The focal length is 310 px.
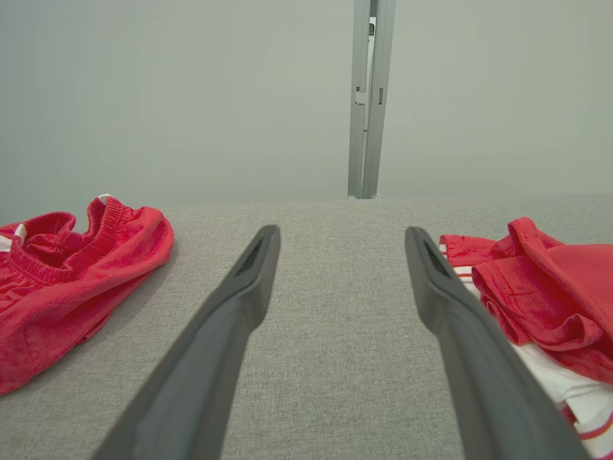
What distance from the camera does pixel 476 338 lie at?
2.65 inches

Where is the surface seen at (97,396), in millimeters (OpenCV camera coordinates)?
(-144, 115, 223)

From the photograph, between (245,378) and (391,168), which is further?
(391,168)

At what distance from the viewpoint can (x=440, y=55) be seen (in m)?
0.64

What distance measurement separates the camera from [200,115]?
70.2 centimetres

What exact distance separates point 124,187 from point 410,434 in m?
0.82

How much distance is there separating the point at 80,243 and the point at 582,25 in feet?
3.27

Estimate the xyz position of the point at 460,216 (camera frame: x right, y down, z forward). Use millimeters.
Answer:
(214, -19, 417)

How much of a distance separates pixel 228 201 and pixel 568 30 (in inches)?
34.86

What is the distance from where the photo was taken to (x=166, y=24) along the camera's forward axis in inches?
23.98

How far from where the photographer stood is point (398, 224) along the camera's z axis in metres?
0.40

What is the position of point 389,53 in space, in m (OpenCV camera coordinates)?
(0.177, -0.380, 0.637)

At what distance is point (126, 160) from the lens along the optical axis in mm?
750

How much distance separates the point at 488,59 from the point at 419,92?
16.6cm

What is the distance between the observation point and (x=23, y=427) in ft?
0.68

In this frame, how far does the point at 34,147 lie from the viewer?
2.398ft

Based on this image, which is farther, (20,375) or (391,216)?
(391,216)

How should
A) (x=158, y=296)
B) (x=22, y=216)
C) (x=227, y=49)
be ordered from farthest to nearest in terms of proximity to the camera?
1. (x=22, y=216)
2. (x=227, y=49)
3. (x=158, y=296)

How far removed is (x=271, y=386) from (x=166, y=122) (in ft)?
2.18

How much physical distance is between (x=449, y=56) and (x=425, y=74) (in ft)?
0.20

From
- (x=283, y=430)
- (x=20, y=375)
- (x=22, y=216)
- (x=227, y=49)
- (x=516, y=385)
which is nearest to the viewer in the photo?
(x=516, y=385)

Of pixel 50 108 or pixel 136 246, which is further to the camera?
pixel 50 108

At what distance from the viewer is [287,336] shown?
255 millimetres
